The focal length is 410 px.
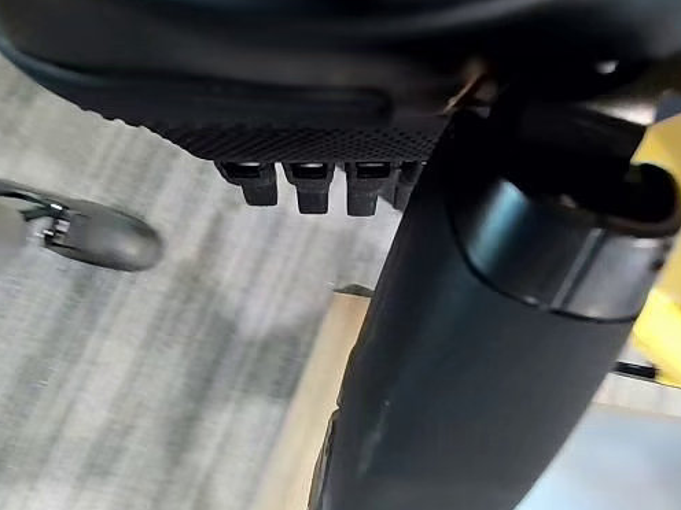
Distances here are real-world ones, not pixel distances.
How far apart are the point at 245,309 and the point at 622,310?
555 millimetres

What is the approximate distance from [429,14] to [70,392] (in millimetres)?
591

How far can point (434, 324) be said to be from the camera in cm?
8.1

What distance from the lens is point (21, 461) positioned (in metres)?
0.48

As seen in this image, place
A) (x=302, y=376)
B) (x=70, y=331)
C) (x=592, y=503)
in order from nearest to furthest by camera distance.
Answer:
(x=592, y=503) < (x=70, y=331) < (x=302, y=376)

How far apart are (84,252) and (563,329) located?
1.734 feet

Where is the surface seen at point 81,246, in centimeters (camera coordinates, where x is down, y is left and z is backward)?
(-1.0, 29.6, -47.8)

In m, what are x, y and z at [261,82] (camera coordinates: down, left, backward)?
(-0.025, 0.012, -0.060)

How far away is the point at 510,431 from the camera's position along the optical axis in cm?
8.7

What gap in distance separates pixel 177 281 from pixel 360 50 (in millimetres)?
543

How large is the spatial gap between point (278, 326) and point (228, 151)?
53.6cm

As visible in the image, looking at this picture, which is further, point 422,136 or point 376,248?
point 376,248

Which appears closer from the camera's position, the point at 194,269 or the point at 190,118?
the point at 190,118

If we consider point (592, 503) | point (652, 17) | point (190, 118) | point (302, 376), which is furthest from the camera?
point (302, 376)

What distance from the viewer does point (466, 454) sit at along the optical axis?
0.308ft

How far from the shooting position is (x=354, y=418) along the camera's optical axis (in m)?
0.10

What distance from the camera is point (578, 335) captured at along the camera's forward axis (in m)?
0.07

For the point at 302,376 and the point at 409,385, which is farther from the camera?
the point at 302,376

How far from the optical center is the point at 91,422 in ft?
1.68

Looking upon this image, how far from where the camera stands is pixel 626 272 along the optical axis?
0.220 feet

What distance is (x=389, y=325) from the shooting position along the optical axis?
0.297 ft

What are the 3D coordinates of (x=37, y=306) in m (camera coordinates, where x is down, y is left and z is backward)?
(0.059, 0.347, -0.481)

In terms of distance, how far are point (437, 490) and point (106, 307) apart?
0.51 m
